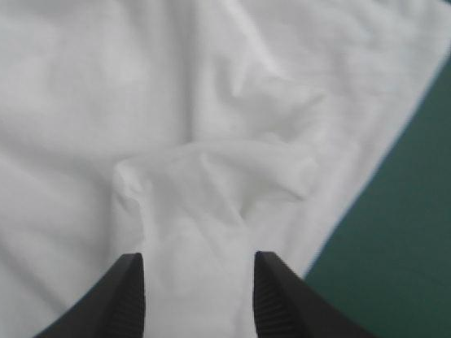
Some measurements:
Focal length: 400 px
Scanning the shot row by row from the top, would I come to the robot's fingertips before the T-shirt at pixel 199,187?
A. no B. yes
A

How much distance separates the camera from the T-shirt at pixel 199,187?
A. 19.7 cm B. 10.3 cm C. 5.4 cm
A

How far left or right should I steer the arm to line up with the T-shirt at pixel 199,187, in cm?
Right 0.3 cm.

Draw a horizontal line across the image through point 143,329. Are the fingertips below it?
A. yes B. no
B

